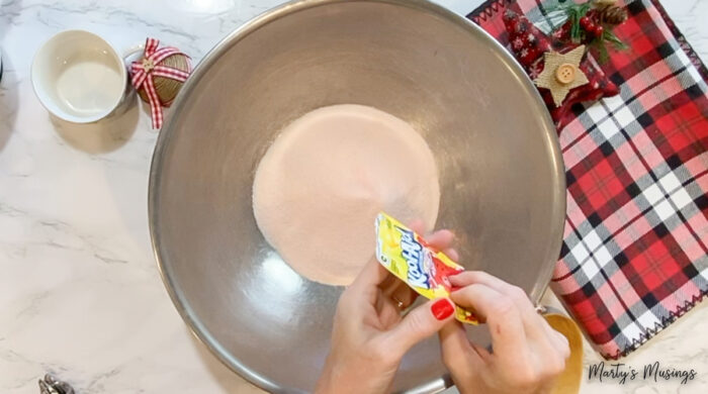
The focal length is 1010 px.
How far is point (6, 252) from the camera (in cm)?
100.0
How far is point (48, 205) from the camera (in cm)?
99.9
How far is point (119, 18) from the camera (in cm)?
99.9
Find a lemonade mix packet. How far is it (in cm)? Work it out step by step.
Position in the image: (417, 262)
Endpoints: (376, 223), (476, 320)
Span in the image = sqrt((476 - 376)**2 + (320 - 223)**2) = 139 px
Actual span ~ 11.0 cm
Depth = focal length * actual span / span in the image = 1010 * 11.0 / 139 = 79.9 cm
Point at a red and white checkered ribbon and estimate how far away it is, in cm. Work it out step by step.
Position in the image: (153, 71)
Endpoints: (153, 127), (157, 40)
Span in the image = sqrt((157 - 153)**2 + (127 - 40)**2) = 87 px
Actual span ~ 8.1 cm
Depth = focal length * actual span / span in the image = 1010 * 8.1 / 87 = 94.0 cm
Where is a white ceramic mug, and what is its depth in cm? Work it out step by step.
Position in the image: (79, 77)
Endpoints: (36, 53), (121, 101)
Span in the image = sqrt((121 - 36)**2 + (101 - 53)**2) = 98 px
Actual span ~ 9.5 cm
Depth = focal length * actual span / span in the image = 1010 * 9.5 / 98 = 97.9 cm
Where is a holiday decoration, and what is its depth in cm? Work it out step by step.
Position in the image: (560, 70)
Endpoints: (503, 18), (594, 100)
Span in the image = sqrt((594 - 503)**2 + (100 - 18)**2) = 122 px
Actual span ~ 11.6 cm
Depth = focal length * actual span / span in the image = 1010 * 11.6 / 122 = 96.0 cm
